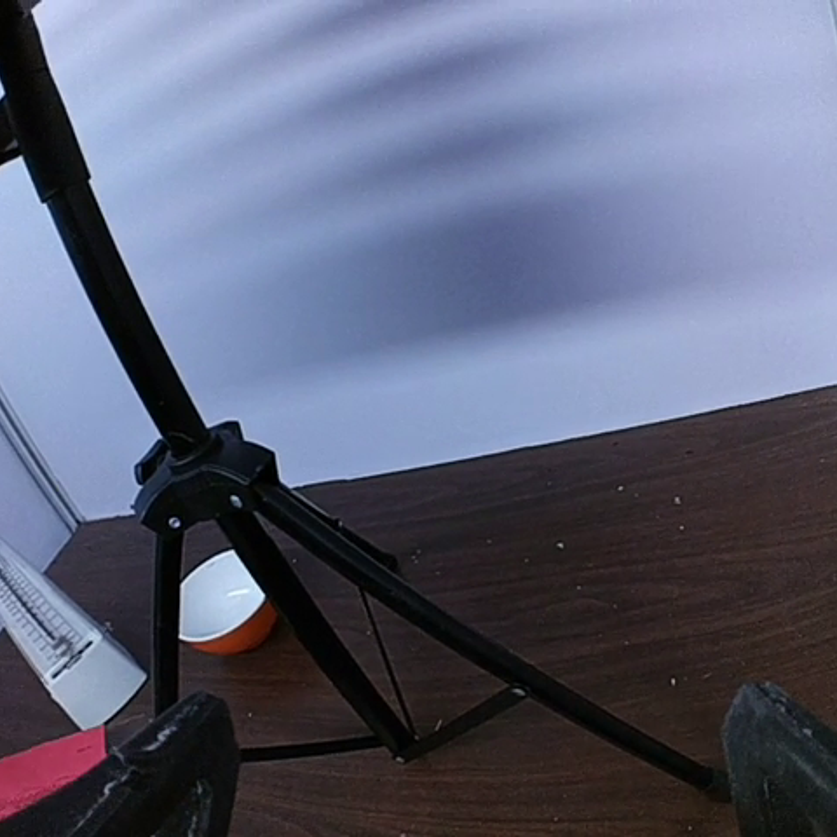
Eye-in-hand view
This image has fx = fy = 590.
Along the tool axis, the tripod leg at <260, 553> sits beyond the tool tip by 14.6 cm.
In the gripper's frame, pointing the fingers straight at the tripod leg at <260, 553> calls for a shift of 9.8 cm to the left and 7.3 cm down.
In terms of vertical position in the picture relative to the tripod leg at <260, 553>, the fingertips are further down.
